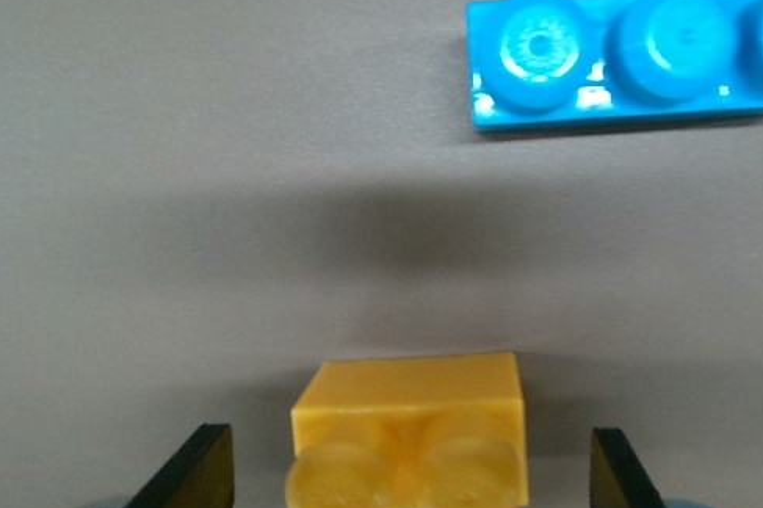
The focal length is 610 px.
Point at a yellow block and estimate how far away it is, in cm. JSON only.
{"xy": [397, 435], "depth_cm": 16.2}
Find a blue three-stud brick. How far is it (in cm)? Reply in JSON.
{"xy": [683, 47], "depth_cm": 13.6}
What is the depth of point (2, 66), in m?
0.19
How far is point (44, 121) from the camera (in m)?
0.19
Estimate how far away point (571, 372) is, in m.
0.20
